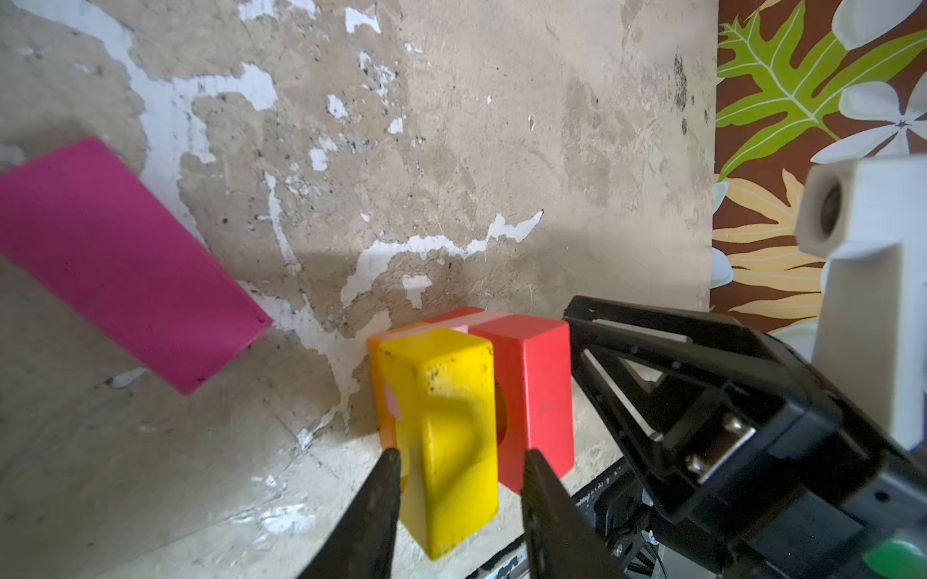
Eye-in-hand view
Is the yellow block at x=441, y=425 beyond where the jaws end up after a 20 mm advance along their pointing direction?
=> No
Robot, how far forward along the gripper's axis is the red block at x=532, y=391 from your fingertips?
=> 0.029 m more.
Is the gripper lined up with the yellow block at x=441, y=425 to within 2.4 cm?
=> Yes
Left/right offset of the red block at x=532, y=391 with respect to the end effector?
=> Maybe 0.027 m to the right.
